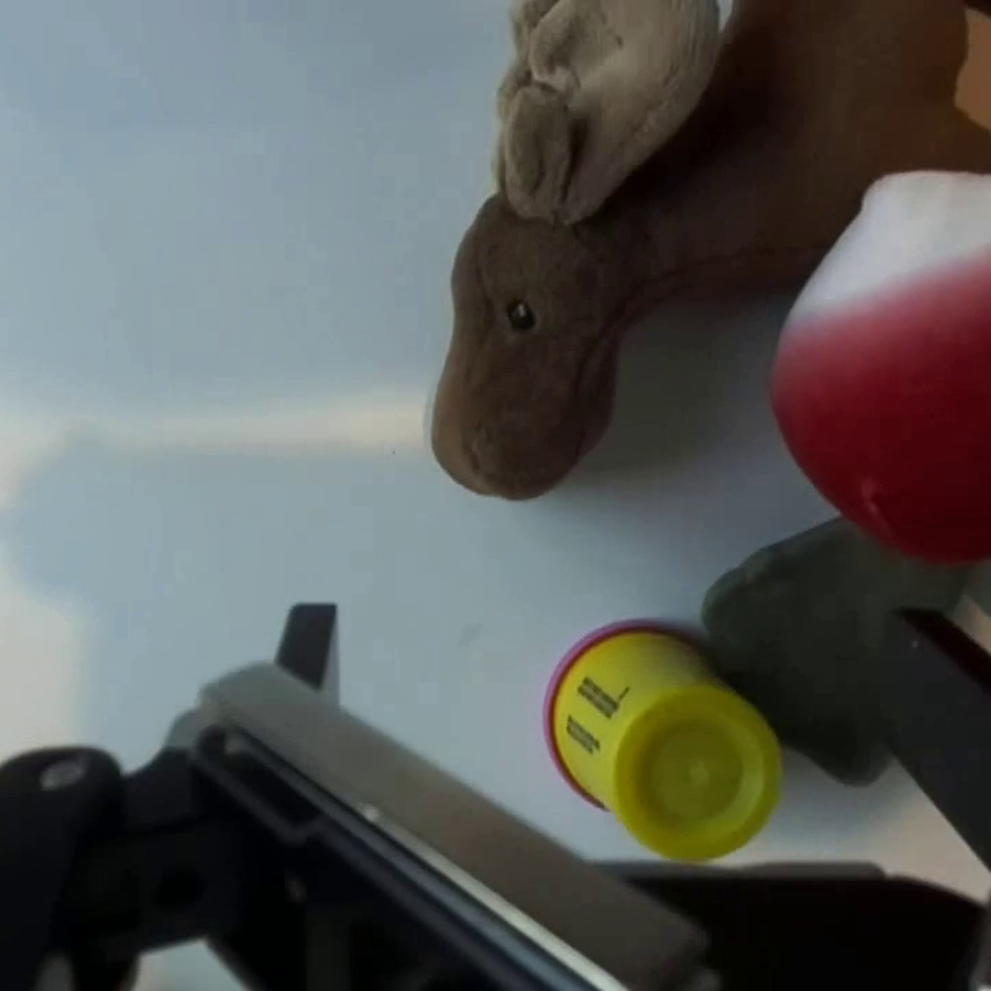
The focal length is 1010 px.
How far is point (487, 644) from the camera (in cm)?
27.0
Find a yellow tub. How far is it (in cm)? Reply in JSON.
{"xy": [668, 743], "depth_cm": 21.8}
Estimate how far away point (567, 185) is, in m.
0.210
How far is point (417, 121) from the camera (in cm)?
26.7
